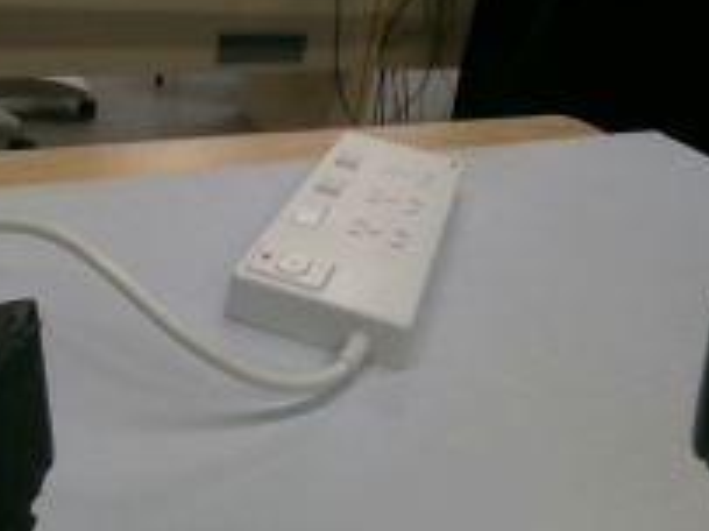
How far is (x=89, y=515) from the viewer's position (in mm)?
245

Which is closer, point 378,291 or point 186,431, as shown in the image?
point 186,431

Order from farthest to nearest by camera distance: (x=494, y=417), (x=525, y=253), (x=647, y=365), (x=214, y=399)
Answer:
(x=525, y=253), (x=647, y=365), (x=494, y=417), (x=214, y=399)

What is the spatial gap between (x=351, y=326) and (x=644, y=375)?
0.152 m

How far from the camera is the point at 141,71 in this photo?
1531mm

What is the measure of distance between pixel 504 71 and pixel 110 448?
146.6 centimetres

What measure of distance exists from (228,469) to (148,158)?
1.059 feet

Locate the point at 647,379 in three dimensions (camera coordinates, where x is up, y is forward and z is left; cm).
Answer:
(-5.6, 38.1, -14.3)

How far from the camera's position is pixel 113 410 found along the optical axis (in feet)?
0.951

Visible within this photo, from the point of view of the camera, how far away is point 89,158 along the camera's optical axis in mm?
523

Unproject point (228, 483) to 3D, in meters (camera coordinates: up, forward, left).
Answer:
(-0.079, 0.270, 0.046)

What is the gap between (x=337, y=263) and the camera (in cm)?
36.9

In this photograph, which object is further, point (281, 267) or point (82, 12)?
point (82, 12)

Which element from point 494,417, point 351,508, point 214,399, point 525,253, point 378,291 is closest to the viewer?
point 351,508

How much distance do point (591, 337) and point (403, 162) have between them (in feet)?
0.542

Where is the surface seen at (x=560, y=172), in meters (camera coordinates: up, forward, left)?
(0.071, 0.602, -0.158)

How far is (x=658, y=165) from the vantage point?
2.158ft

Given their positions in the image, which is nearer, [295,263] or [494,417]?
[494,417]

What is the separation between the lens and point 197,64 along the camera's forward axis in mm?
1590

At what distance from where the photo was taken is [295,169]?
0.518m

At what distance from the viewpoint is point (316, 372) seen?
33.5 cm

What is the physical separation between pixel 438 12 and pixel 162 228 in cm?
156.8

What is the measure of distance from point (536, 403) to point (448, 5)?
64.99 inches
